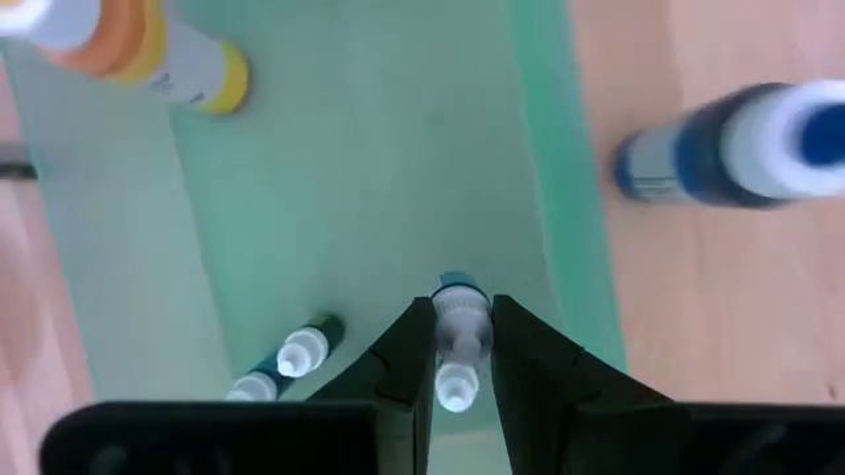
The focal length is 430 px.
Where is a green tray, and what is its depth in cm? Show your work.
Location: (398, 166)
Edges: (51, 216), (594, 166)
Apparent span = sqrt((594 - 51)**2 + (216 - 166)**2) = 545 px
True span ~ 27.5 cm
Depth = focal length * true span / apparent span = 430 * 27.5 / 545 = 21.7 cm
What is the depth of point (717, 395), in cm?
19.9
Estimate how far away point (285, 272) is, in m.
0.213
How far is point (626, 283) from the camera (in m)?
0.198
